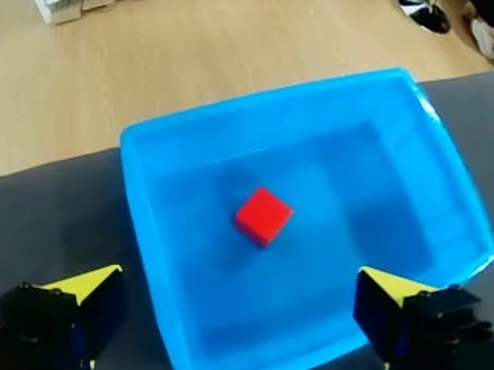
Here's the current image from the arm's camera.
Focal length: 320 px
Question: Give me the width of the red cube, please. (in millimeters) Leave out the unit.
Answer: 29

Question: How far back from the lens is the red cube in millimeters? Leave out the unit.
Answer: 212

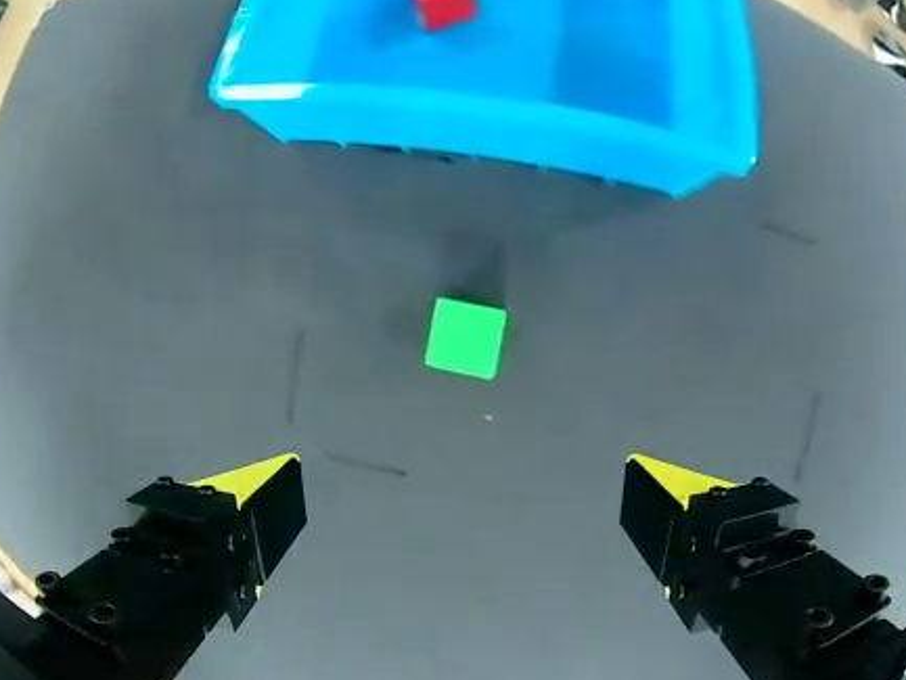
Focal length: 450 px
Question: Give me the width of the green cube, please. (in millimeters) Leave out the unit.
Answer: 31

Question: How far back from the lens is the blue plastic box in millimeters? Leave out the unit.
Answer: 209

